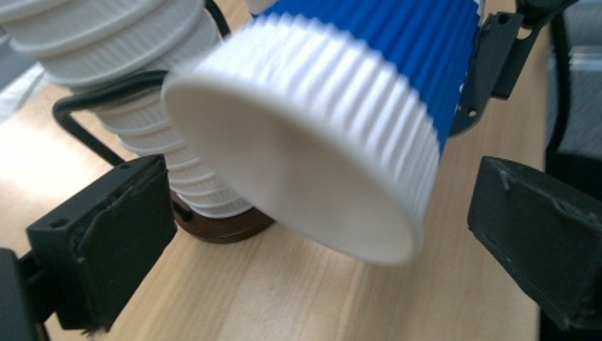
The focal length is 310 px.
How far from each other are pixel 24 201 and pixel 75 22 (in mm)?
288

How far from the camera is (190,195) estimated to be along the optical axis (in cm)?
19.4

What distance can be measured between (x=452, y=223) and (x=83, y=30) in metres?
0.20

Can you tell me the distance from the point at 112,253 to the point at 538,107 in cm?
26.6

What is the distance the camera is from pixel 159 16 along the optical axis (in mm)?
120

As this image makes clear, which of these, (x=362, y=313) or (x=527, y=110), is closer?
(x=362, y=313)

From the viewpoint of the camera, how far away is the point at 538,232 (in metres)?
0.06

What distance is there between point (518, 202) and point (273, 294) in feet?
0.50

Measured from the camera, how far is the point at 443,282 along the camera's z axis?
0.17 metres

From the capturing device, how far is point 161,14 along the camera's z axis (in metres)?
0.12

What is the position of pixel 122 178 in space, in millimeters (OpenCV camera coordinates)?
(-42, 2, 73)

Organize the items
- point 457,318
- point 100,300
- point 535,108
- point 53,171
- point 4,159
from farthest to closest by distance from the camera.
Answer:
point 4,159, point 53,171, point 535,108, point 457,318, point 100,300

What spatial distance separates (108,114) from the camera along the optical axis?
0.462ft

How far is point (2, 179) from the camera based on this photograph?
0.33 meters

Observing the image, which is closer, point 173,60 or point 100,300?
point 100,300

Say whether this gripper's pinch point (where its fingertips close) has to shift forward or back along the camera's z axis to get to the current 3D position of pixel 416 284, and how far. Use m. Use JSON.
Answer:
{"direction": "forward", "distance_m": 0.059}

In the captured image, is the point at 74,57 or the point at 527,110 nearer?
the point at 74,57

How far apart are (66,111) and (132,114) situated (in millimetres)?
26

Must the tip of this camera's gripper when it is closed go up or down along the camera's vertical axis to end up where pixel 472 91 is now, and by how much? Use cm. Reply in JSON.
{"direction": "up", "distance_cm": 2.7}

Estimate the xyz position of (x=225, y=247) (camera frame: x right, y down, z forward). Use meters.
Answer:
(-0.053, 0.054, 0.216)

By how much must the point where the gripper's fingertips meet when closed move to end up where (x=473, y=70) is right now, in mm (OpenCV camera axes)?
(44, -33, -16)

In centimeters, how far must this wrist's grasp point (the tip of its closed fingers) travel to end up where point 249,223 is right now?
11.3

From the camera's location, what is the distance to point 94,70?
0.393 ft

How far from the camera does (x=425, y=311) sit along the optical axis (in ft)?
0.53

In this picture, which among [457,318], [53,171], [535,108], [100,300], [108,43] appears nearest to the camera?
[100,300]

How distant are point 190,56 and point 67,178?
0.850 feet

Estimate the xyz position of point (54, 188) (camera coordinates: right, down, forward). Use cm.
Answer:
(-24.4, 1.7, 30.3)
